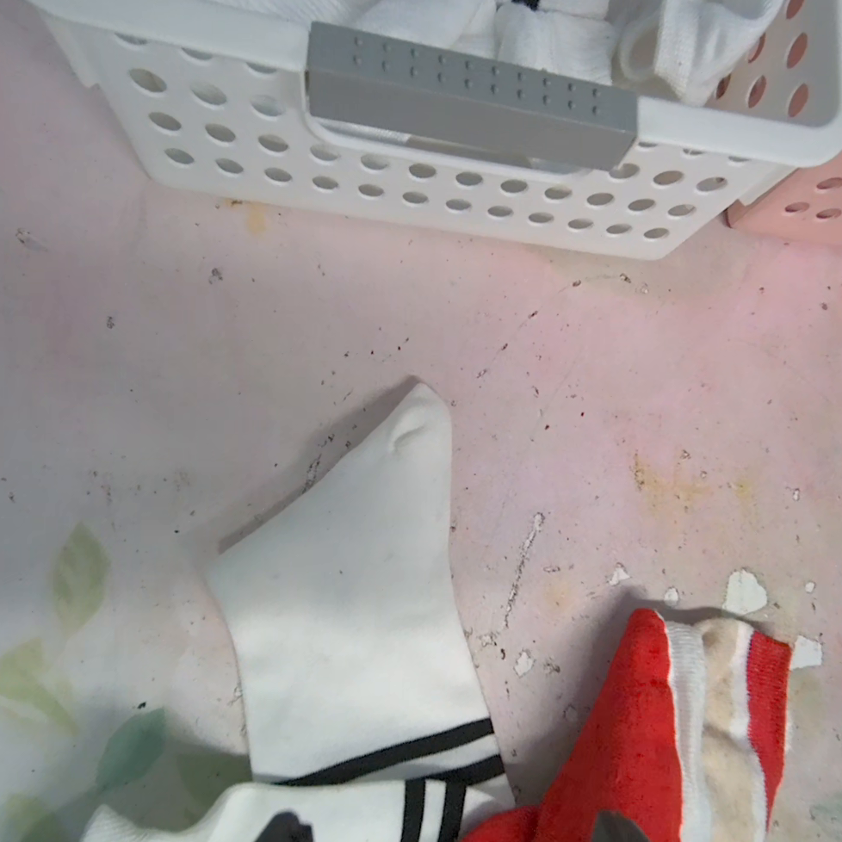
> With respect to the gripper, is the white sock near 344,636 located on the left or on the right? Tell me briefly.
Confirmed: left.
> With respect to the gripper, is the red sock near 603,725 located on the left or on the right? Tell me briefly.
Confirmed: right.
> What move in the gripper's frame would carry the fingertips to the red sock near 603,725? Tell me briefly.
Shift 50 mm right, 64 mm down and 76 mm forward.
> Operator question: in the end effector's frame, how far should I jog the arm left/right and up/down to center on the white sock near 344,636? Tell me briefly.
Move the gripper 37 mm left and 41 mm down.
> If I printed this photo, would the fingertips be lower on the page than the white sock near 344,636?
Yes.
